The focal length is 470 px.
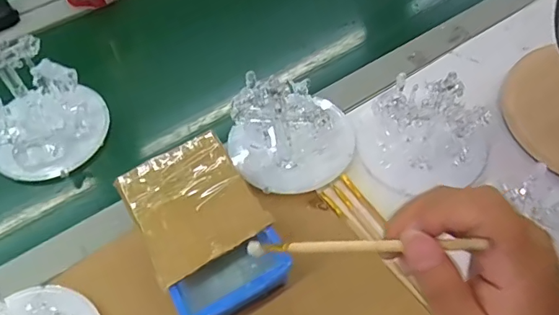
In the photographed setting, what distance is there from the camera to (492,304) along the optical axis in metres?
0.21

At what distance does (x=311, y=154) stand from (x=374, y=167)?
0.09 m

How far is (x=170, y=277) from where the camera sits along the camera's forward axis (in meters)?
0.37

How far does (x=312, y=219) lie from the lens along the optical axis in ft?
1.50

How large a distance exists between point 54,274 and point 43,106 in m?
0.20

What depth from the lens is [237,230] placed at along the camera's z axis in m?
0.39

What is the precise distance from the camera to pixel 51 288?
413 millimetres

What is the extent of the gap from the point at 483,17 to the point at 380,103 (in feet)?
0.79

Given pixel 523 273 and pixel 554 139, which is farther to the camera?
pixel 554 139

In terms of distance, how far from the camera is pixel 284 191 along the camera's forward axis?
48.4 cm

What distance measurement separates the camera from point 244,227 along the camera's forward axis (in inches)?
15.49

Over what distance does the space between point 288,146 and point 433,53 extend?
0.24 metres

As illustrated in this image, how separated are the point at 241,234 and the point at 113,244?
0.466 feet

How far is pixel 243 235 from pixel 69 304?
0.16 metres

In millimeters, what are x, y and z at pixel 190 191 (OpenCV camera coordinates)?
(-78, 29, 412)

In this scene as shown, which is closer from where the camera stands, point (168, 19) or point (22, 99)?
point (22, 99)

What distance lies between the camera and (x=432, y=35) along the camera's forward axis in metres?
0.59

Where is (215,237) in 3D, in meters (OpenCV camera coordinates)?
(-0.052, 0.066, 0.389)

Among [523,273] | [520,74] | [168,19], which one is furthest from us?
[168,19]

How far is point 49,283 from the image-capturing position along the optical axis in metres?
0.42

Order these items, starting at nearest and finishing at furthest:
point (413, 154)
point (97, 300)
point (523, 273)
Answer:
point (523, 273) < point (97, 300) < point (413, 154)

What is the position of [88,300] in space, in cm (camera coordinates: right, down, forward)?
(-16.6, 12.5, 41.2)

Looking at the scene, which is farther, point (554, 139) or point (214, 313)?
point (554, 139)
